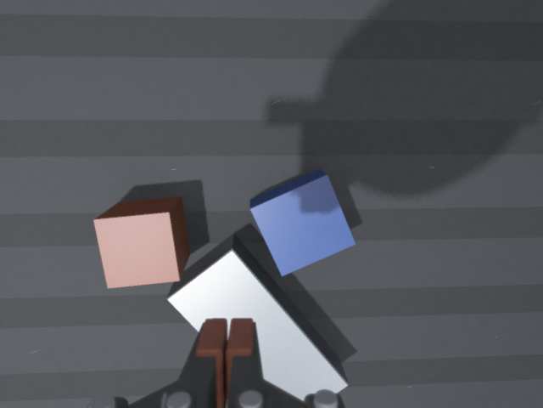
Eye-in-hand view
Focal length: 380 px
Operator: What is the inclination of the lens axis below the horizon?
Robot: Around 76 deg.
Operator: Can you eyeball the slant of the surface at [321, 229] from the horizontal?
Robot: Around 0 deg.
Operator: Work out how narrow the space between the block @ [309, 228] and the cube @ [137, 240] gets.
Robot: Around 4 cm.
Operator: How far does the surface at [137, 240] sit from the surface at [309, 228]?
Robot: Around 9 cm.
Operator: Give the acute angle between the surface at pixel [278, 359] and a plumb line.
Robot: Around 90 deg.
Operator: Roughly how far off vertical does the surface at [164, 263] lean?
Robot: Around 90 deg.
